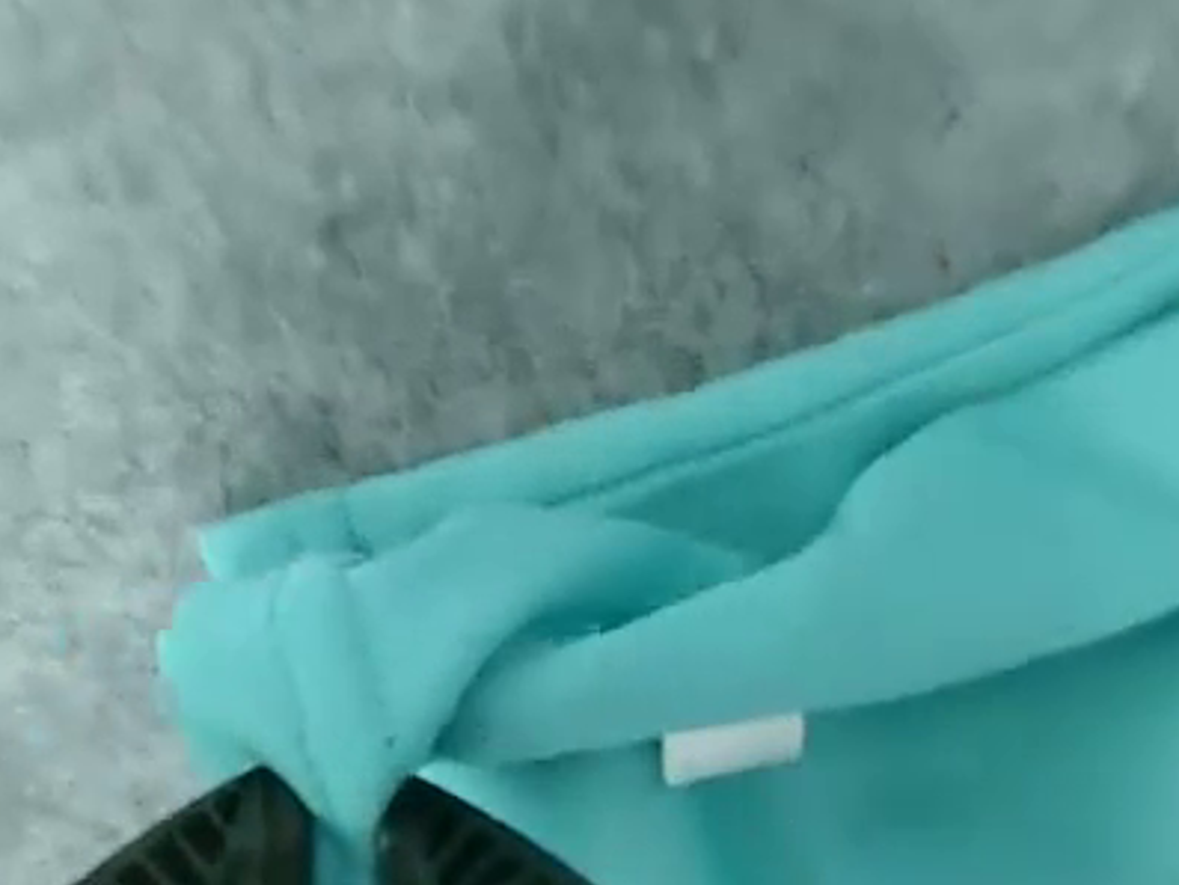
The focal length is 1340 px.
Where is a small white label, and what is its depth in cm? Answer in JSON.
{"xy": [735, 749], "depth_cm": 14.5}
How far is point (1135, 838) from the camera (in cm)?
14.8
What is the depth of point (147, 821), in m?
0.170
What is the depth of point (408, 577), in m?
0.134
